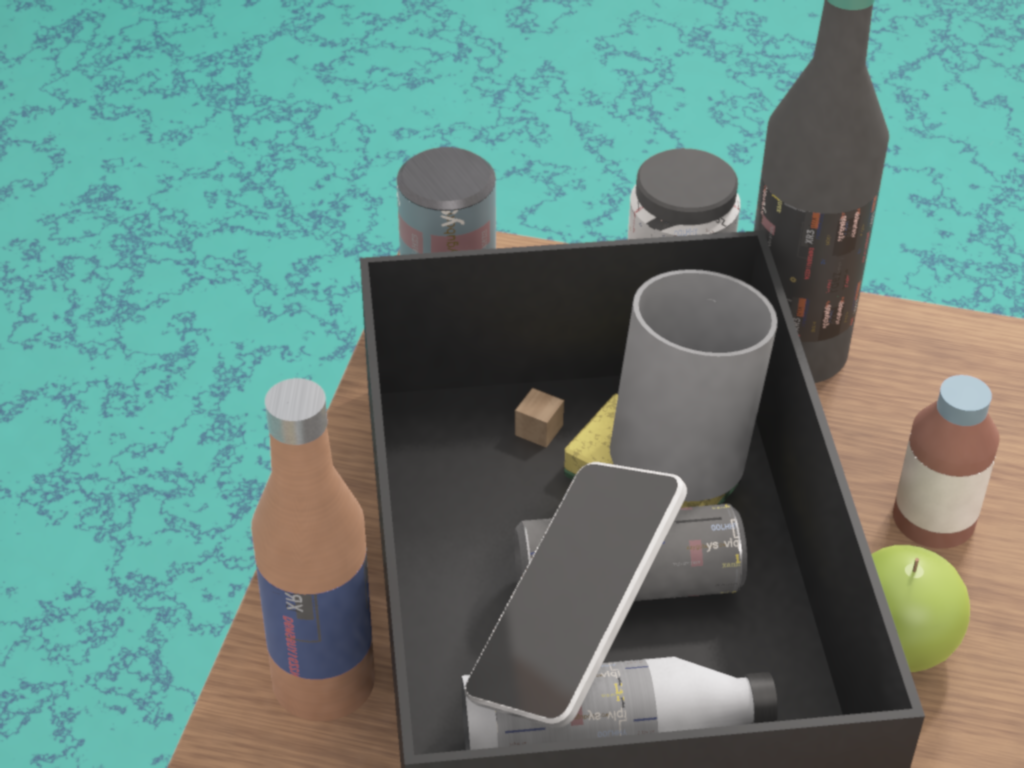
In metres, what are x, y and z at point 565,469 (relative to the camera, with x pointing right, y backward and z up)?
(0.034, -1.195, -0.055)

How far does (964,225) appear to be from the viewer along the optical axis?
272.9 centimetres

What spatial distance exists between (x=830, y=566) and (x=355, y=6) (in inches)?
87.86

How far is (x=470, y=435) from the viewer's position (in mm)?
1223

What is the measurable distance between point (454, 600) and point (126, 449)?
4.422 feet

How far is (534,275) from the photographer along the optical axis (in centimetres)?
119.2

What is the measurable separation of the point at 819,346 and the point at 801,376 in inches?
5.62

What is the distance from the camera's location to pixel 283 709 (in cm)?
107.0

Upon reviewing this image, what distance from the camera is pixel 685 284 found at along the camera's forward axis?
3.730 ft

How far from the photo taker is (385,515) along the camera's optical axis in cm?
101.7

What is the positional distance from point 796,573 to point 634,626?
0.110 m

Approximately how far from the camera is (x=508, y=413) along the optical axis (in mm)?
1238

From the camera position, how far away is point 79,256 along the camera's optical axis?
2.660 meters

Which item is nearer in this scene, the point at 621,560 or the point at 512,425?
the point at 621,560

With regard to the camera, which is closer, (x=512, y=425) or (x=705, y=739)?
(x=705, y=739)

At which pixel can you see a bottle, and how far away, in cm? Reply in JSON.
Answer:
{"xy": [947, 465], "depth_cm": 111.0}

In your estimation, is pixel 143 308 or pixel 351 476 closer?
pixel 351 476

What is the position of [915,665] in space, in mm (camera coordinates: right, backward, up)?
(231, -1063, -161)
